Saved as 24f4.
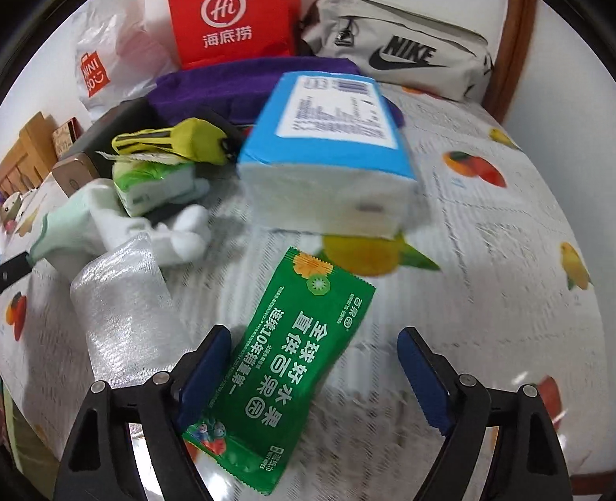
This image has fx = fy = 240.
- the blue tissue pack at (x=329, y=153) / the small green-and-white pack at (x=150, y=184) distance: 110 mm
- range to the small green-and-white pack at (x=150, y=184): 126 mm
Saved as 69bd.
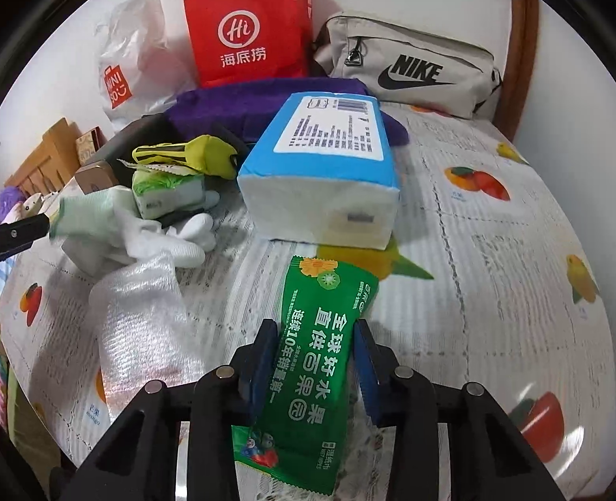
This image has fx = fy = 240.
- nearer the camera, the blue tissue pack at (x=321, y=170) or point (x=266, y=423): point (x=266, y=423)
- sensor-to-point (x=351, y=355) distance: 108 mm
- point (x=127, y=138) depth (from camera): 196 mm
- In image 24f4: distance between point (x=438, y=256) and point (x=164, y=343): 174 mm
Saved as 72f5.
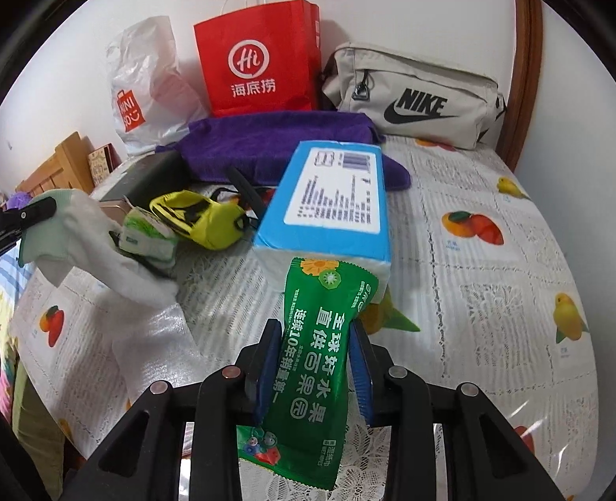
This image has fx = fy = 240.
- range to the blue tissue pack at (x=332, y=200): 172 mm
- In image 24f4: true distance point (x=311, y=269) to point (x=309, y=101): 111 mm
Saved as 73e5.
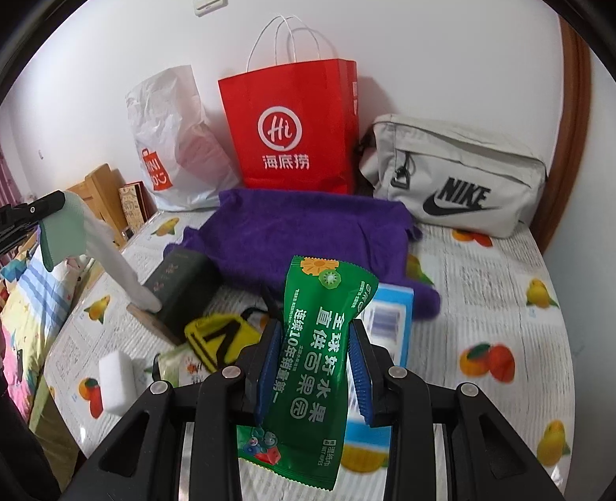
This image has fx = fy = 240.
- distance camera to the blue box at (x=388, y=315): 211 mm
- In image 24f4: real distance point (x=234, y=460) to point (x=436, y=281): 144 mm
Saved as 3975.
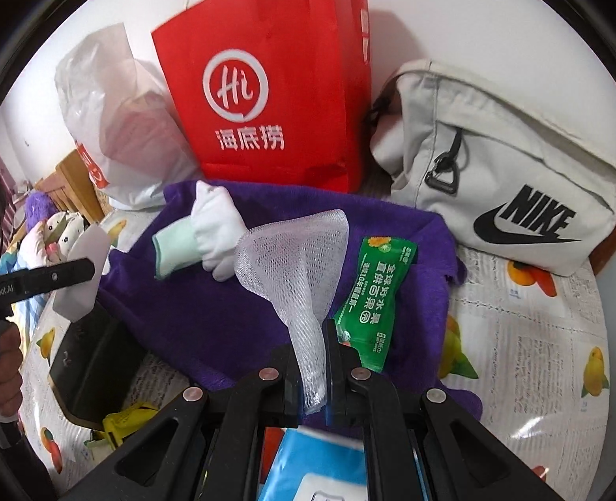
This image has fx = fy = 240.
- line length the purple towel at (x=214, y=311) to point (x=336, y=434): 157 mm
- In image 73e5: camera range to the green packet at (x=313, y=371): 98 mm
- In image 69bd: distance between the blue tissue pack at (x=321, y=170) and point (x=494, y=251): 146 mm
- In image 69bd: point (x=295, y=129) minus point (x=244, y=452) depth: 78 mm
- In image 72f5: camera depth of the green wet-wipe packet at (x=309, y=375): 95 mm
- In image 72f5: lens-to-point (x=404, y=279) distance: 191 mm
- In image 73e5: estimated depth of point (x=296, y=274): 133 mm
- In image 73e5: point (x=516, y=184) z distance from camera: 289 mm
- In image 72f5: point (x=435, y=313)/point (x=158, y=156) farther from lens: point (x=158, y=156)
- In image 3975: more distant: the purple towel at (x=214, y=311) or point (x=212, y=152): point (x=212, y=152)
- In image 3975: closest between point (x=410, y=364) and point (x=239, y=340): point (x=410, y=364)
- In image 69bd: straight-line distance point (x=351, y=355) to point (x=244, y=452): 69 mm
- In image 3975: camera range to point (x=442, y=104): 163 mm
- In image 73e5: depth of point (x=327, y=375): 99 mm
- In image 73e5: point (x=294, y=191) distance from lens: 445 mm
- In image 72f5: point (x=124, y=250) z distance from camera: 158 mm
